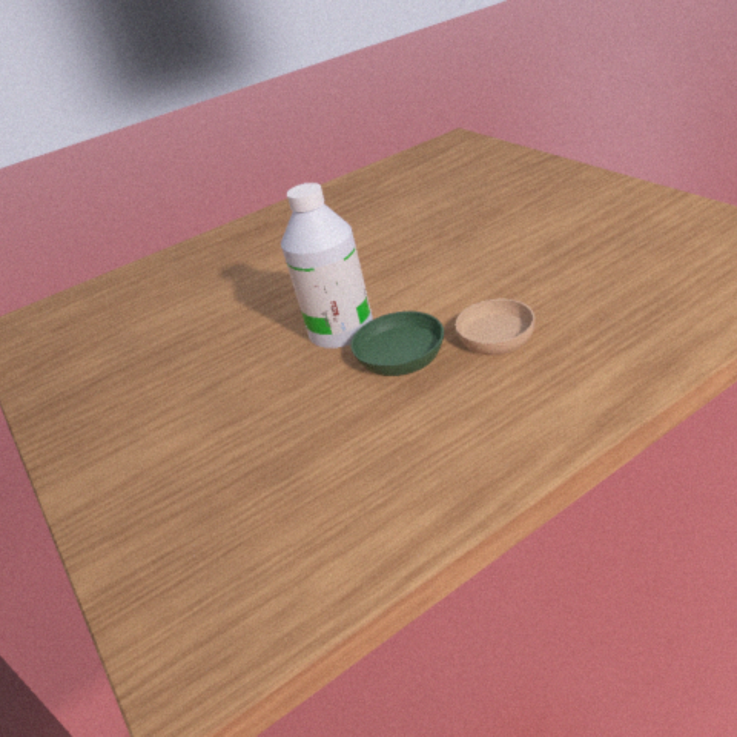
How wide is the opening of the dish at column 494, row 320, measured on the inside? around 7 centimetres
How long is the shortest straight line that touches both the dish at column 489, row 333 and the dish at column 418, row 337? around 1 centimetre
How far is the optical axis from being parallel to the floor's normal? around 55°
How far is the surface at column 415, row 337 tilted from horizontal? around 0°
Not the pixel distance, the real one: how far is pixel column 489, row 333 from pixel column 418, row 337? around 7 centimetres
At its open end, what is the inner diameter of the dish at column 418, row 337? around 8 centimetres
